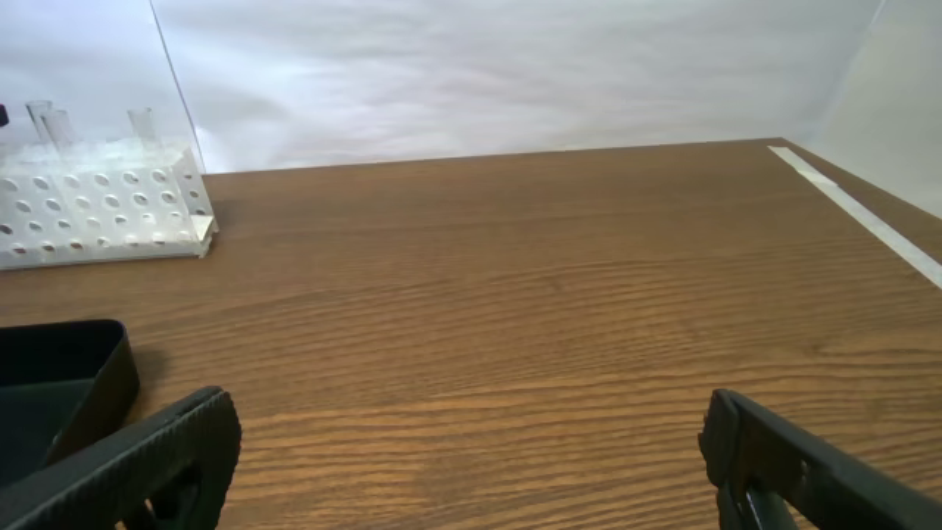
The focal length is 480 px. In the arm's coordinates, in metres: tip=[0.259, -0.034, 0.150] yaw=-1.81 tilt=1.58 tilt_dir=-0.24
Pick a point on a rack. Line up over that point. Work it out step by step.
Rack: at (102, 215)
Spot straight below the gripper: below the image
Error right in the image ≈ -0.322 m
Error up in the image ≈ 0.265 m
Image right, in the arm's axes = (cos(yaw), sin(yaw)) = (cos(-1.81), sin(-1.81)) = (-0.237, -0.972)
Image up, in the arm's axes = (-sin(yaw), cos(yaw)) = (0.972, -0.237)
Move = error right · image right + error up · image up = -0.322 · (-0.237, -0.972) + 0.265 · (0.972, -0.237) = (0.334, 0.250) m
New position = tip + move = (0.259, -0.034) + (0.334, 0.250) = (0.593, 0.216) m
Distance to move = √(0.334² + 0.250²) = 0.417 m
Lined up before moving (within 0.02 m)? 0.417 ≥ 0.02, so no
